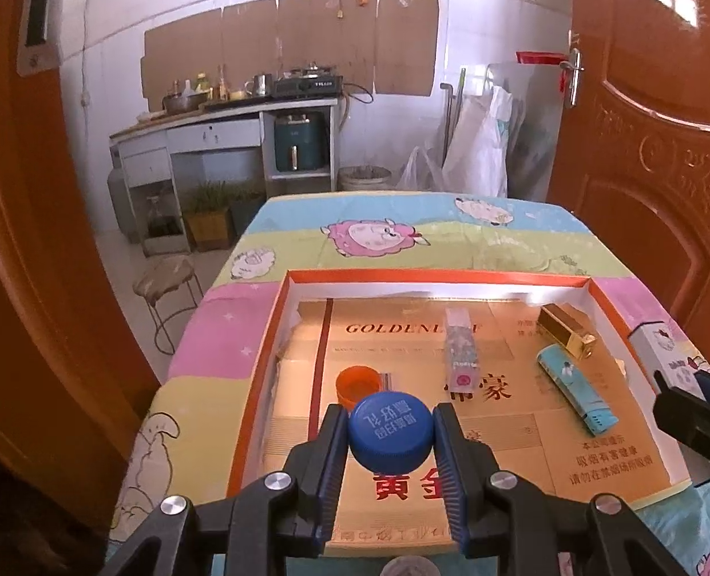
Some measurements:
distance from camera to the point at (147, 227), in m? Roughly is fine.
The point at (147, 227) sits 1.80 m from the camera.
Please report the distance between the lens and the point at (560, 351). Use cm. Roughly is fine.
The z-distance from the camera to the point at (560, 351) is 23 cm.
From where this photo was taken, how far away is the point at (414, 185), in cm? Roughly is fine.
The point at (414, 185) has a depth from the camera of 127 cm.
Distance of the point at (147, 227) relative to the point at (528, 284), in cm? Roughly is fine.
A straight line from the point at (528, 284) to the point at (147, 227) would be 207 cm long.
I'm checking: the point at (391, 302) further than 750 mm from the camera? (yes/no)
No
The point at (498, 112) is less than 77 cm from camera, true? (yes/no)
No
